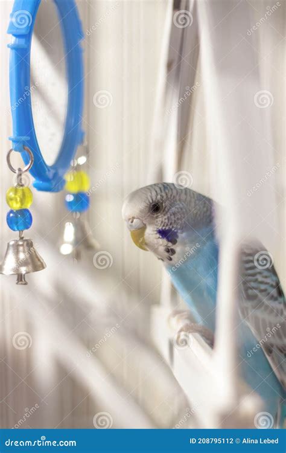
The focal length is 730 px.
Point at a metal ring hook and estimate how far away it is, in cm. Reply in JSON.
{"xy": [26, 167], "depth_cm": 23.2}
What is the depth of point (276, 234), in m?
0.28
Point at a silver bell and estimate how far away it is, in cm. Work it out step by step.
Pixel: (77, 238)
Opposite edges: (75, 257), (81, 218)
Size in the image = √((81 − 75)² + (257 − 218)²) = 39 px
Real size ≈ 1.5 cm
Distance from the camera = focal length × real size ÷ size in the image = 730 × 1.5 ÷ 39 = 28.1 cm
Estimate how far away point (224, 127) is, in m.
0.26
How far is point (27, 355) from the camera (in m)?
0.29
